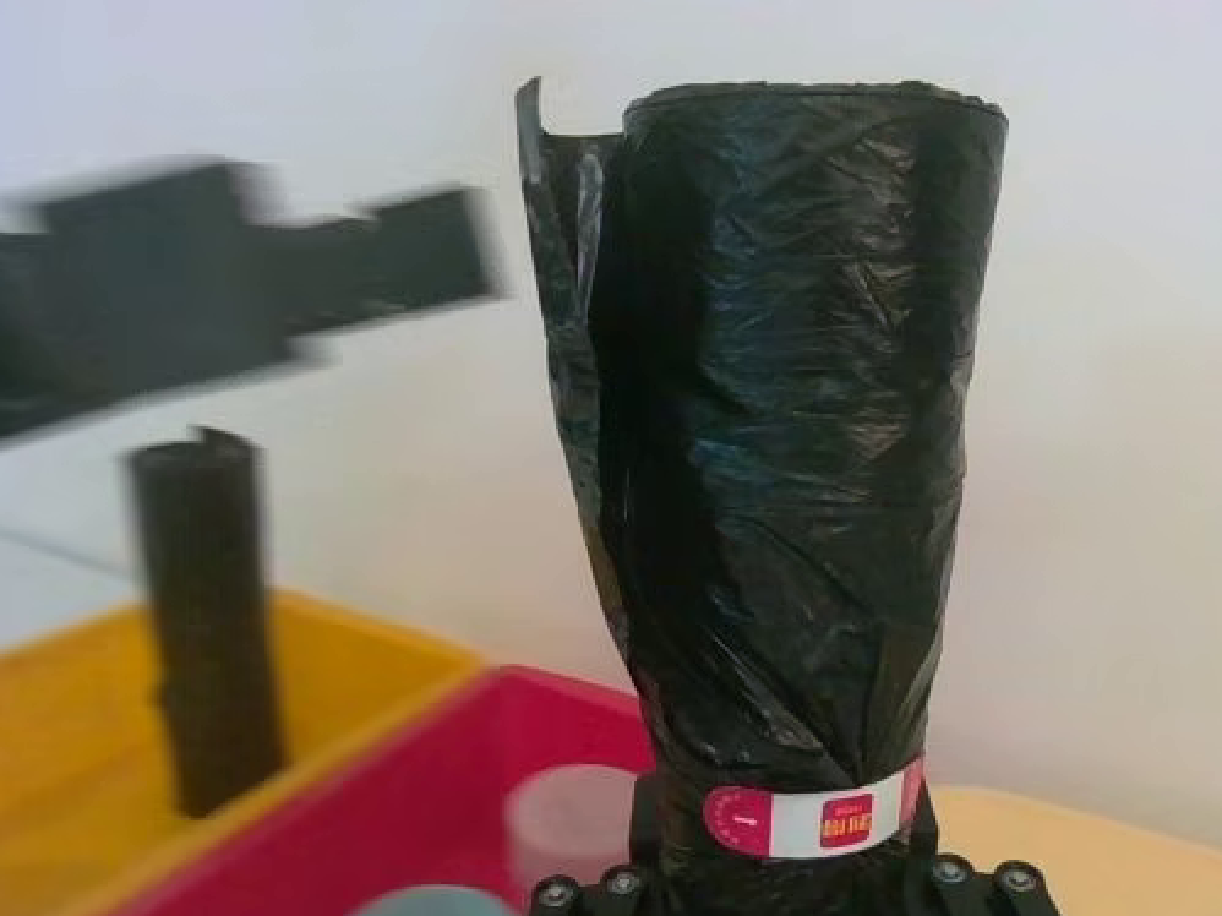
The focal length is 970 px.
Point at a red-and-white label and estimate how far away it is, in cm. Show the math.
Location: (760, 824)
Opposite edges: (710, 830), (914, 802)
Size in pixels = sqrt((914 - 710)**2 + (830 - 802)**2) = 206 px
Real size ~ 3.0 cm
Distance = focal length * real size / size in pixels = 970 * 3.0 / 206 = 14.1 cm
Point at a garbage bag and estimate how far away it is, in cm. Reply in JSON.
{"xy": [760, 255], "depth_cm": 9.7}
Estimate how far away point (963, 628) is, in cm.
42.2
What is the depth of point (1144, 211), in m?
0.335
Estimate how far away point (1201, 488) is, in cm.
35.6
